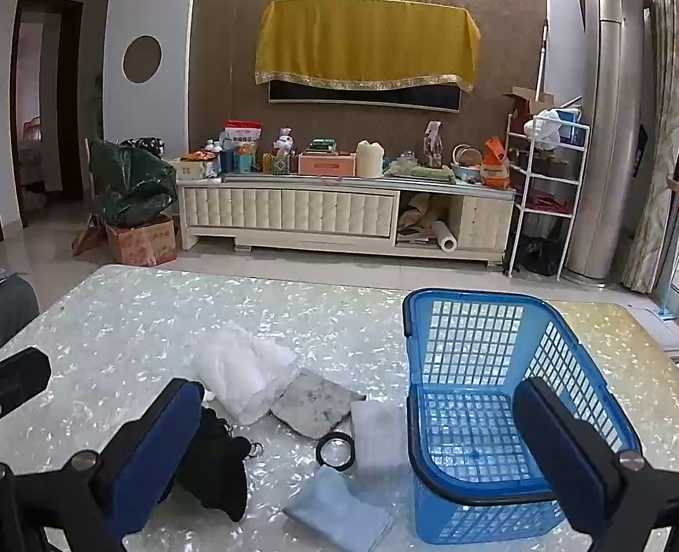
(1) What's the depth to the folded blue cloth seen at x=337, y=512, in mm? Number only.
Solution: 260
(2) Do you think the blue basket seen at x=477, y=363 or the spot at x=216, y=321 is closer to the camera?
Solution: blue basket seen at x=477, y=363
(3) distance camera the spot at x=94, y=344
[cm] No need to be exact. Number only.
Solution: 44
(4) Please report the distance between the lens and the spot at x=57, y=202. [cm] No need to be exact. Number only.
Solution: 282
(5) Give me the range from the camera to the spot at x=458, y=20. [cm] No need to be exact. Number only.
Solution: 150
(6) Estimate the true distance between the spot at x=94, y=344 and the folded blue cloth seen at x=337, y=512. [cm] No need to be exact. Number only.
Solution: 40
